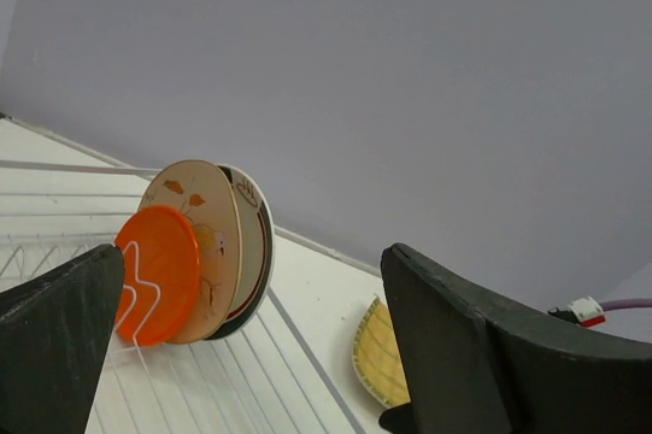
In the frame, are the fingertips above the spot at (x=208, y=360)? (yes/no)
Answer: Yes
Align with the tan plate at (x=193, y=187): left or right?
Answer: Left
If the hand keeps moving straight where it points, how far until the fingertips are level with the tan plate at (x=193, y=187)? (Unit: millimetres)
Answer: 262 mm
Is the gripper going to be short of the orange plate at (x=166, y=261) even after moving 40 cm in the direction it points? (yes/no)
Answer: No
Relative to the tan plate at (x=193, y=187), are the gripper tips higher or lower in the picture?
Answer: Lower
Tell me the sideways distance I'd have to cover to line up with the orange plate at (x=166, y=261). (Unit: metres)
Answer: 0.105 m left
